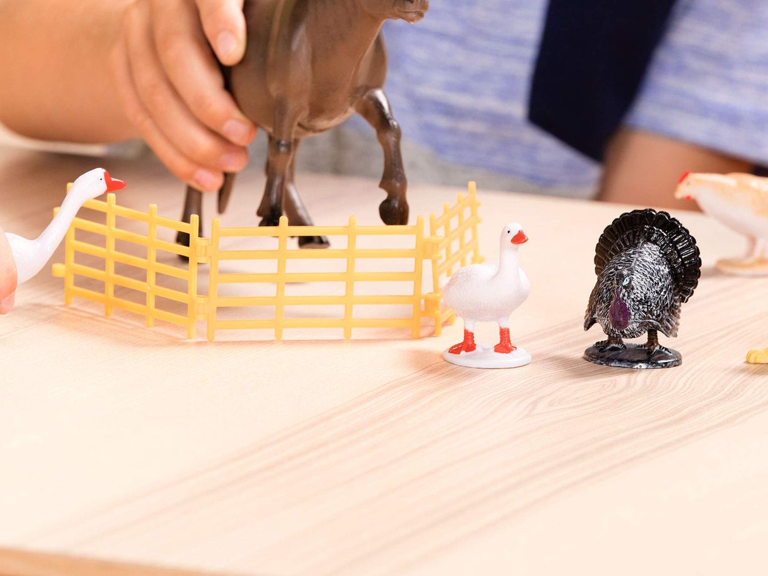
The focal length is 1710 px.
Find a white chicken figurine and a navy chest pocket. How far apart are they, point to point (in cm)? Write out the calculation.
White chicken figurine: pixel (489, 306), depth ≈ 47.2 cm
Navy chest pocket: pixel (603, 31), depth ≈ 77.1 cm
Gap in the image plane ≈ 11.7 cm
Depth gap = 77.1 - 47.2 = 29.9 cm
Straight-line distance = √(gap in the image plane² + depth gap²) = √(11.7² + 29.9²) = 32.1 cm
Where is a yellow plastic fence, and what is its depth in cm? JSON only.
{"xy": [272, 292], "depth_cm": 52.4}
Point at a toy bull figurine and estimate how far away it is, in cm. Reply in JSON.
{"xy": [327, 60], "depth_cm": 50.2}
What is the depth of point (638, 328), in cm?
47.0
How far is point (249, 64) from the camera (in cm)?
52.1
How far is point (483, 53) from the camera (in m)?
0.773
